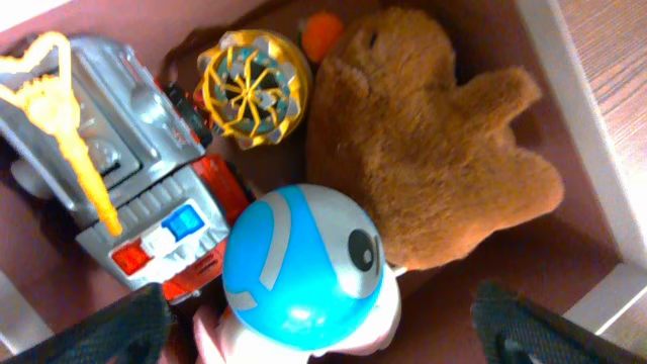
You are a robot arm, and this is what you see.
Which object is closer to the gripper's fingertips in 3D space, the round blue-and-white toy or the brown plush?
round blue-and-white toy

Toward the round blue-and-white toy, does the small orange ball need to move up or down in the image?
down

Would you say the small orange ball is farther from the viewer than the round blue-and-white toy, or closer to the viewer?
farther

